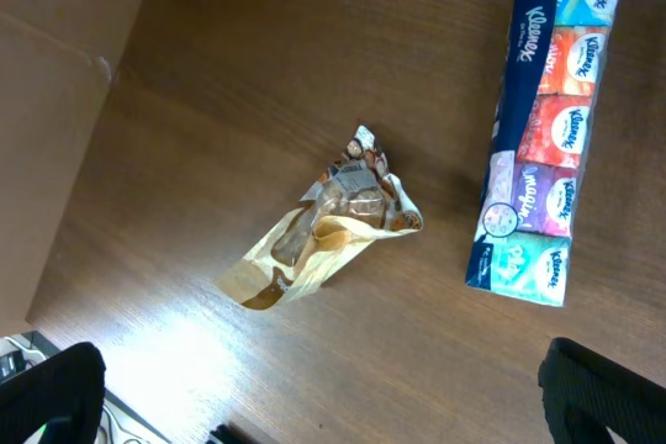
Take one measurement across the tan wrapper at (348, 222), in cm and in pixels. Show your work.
True size ≈ 16.8 cm
Edge pixels: (271, 306), (392, 175)
Size in pixels = √((392 - 271)² + (306 - 175)²) = 178 px
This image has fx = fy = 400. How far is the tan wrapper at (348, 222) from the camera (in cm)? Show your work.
Distance = focal length × true size / size in pixels = 400 × 16.8 / 178 = 37.8 cm
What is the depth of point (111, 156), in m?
0.539
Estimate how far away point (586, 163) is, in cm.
34.7
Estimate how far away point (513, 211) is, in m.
0.307
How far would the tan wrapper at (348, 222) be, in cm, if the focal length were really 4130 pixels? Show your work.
Distance = focal length × true size / size in pixels = 4130 × 16.8 / 178 = 389.8 cm
